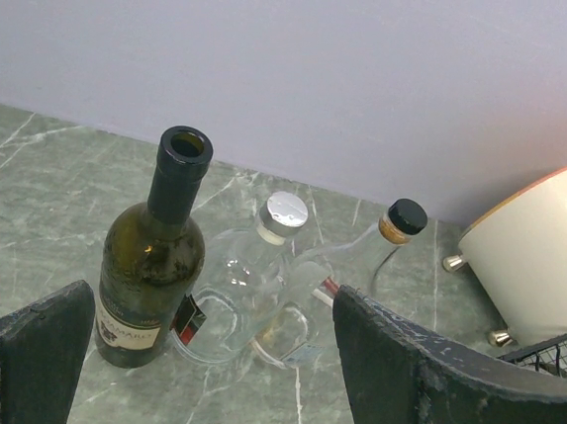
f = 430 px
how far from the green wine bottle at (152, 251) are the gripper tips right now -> ~149 millimeters
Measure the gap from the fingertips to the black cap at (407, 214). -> ~220 millimeters
